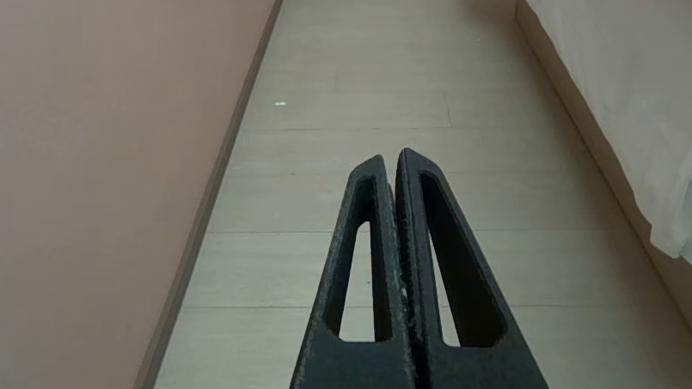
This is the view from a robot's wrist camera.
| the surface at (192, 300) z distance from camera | 1003 mm. |
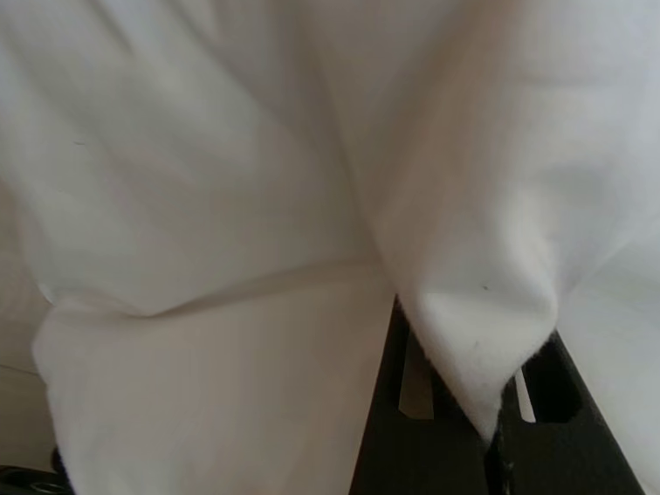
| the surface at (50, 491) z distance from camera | 387 mm. |
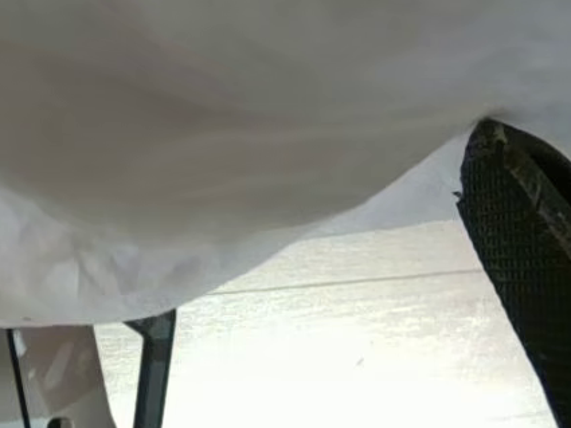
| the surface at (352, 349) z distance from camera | 949 mm. |
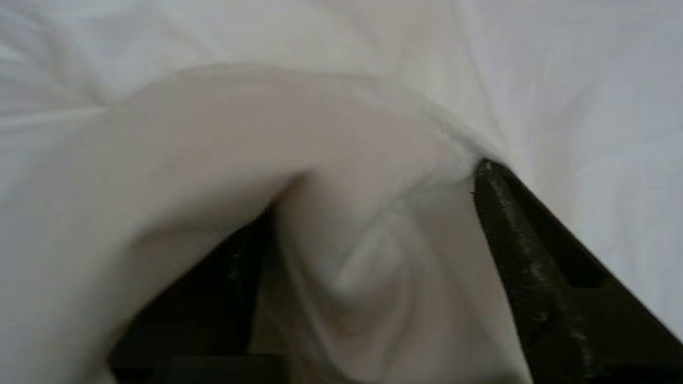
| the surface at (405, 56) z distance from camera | 242 mm. |
